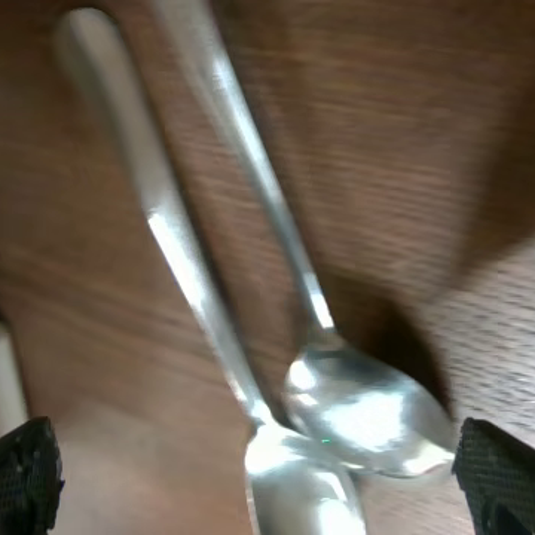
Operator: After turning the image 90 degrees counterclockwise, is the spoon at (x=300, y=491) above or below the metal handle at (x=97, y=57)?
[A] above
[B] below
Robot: A
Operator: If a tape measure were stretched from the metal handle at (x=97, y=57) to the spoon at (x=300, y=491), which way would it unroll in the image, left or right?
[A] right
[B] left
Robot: A
